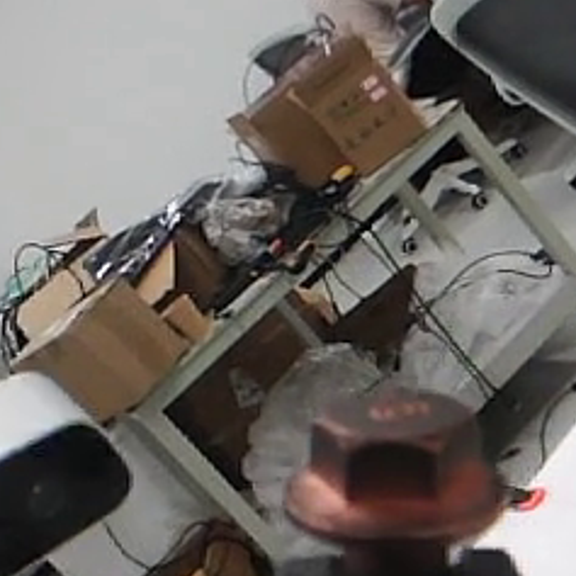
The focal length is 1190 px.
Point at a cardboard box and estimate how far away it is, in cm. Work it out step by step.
Pixel: (113, 348)
Opposite edges: (64, 318), (143, 397)
Size in pixels = √((143 − 64)² + (397 − 318)²) = 112 px
Physical size ≈ 23.4 cm
Depth = focal length × physical size / size in pixels = 1190 × 23.4 / 112 = 248.6 cm
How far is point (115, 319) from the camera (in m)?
2.528
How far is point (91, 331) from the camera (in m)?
2.512
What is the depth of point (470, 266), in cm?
315.7
